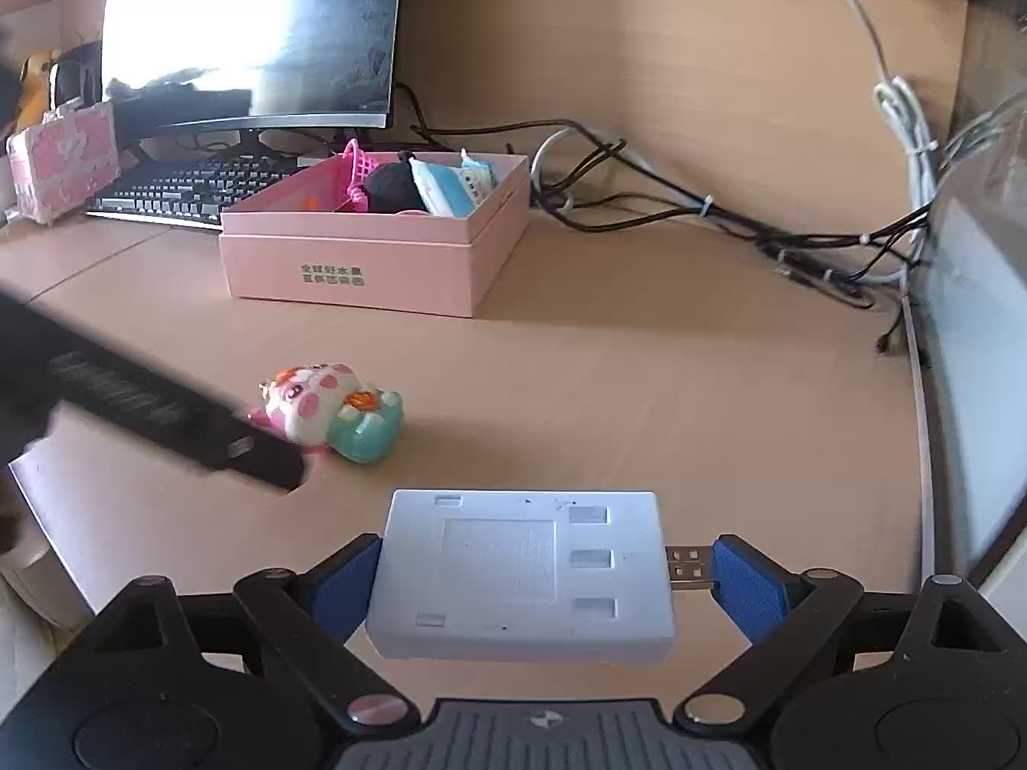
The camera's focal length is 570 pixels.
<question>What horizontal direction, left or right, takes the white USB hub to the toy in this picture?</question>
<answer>left</answer>
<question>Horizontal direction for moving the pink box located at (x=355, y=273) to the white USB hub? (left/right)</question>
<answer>right</answer>
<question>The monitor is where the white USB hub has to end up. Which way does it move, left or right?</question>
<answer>left</answer>
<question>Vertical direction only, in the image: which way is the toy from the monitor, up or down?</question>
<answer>down</answer>
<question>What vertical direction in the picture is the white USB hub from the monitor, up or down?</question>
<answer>down</answer>
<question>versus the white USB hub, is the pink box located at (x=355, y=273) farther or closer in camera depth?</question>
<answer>farther</answer>
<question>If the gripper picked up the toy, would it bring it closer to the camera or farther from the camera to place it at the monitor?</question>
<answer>farther</answer>
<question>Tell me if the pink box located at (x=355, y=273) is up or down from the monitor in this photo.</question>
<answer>down</answer>
